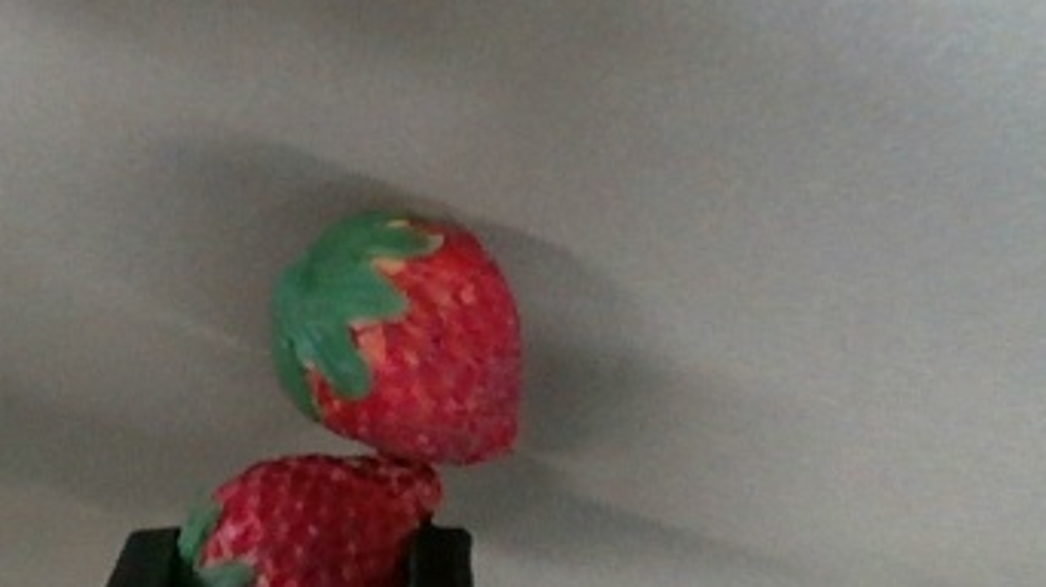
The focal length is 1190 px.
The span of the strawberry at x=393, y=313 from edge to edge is 3.2 centimetres.
